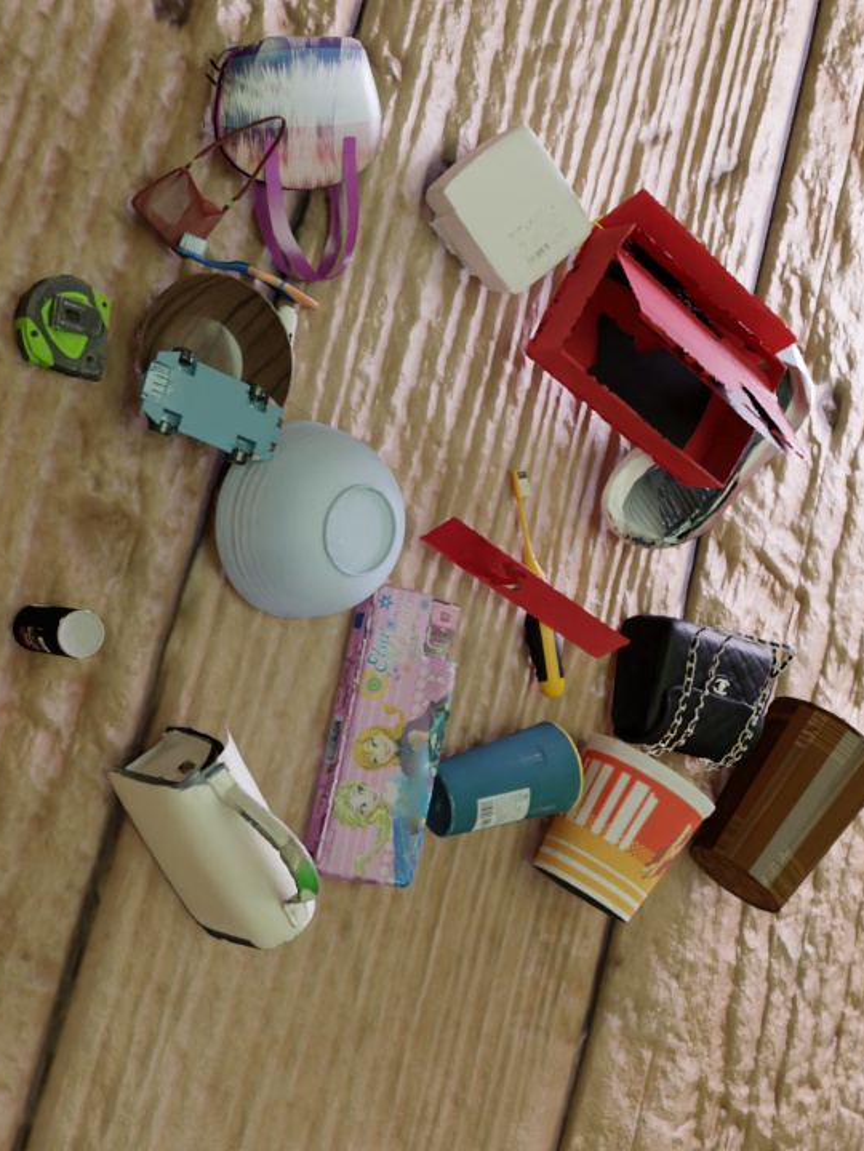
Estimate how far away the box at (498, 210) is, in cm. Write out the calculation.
Endpoints: (467, 155), (553, 270)
True span ≈ 11.7 cm
Span in pixels = √((553 − 467)² + (270 − 155)²) = 144 px
Focal length ≈ 1470 px
Distance from the camera = focal length × true span ÷ span in pixels = 1470 × 11.7 ÷ 144 = 119.4 cm
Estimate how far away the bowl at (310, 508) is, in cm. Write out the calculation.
Endpoints: (308, 421), (308, 618)
True span ≈ 14.4 cm
Span in pixels = 618 − 421 = 197 px
Distance from the camera = focal length × true span ÷ span in pixels = 1470 × 14.4 ÷ 197 = 107.5 cm
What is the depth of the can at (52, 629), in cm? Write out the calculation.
Endpoints: (11, 627), (105, 636)
True span ≈ 6.1 cm
Span in pixels = √((105 − 11)² + (636 − 627)²) = 94 px
Distance from the camera = focal length × true span ÷ span in pixels = 1470 × 6.1 ÷ 94 = 95.4 cm
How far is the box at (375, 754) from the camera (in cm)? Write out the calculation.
Endpoints: (417, 592), (354, 883)
True span ≈ 22.9 cm
Span in pixels = √((417 − 354)² + (883 − 592)²) = 298 px
Distance from the camera = focal length × true span ÷ span in pixels = 1470 × 22.9 ÷ 298 = 113.0 cm
